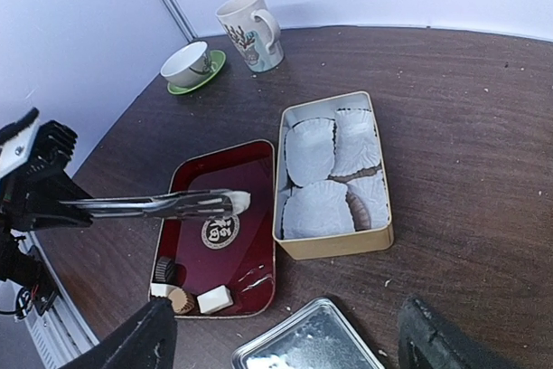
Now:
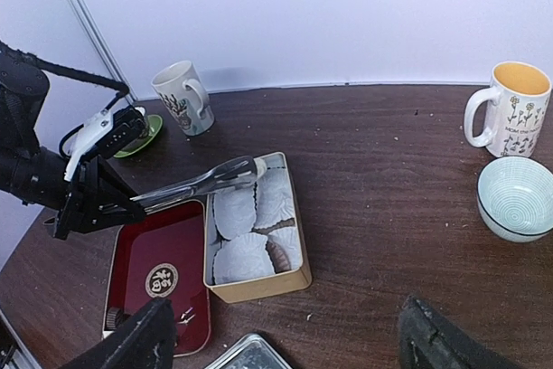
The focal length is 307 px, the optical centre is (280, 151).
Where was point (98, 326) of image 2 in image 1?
[145, 275]
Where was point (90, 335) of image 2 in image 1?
[137, 286]
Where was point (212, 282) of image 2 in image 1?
[281, 235]
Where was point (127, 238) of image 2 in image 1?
[184, 180]
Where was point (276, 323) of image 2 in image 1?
[350, 287]
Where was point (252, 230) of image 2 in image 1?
[328, 177]
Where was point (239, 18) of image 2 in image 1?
out of view
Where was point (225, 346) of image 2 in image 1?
[288, 309]
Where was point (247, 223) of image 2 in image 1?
[322, 169]
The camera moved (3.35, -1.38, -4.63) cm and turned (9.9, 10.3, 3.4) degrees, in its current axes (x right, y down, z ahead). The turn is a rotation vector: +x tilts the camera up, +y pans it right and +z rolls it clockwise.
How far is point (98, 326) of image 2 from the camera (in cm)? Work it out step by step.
In image 1: (145, 275)
Lens distortion: too large to triangulate
Estimated depth ~ 34.4 cm
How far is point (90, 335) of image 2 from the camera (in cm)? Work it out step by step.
In image 1: (137, 286)
Lens distortion: too large to triangulate
Estimated depth ~ 33.2 cm
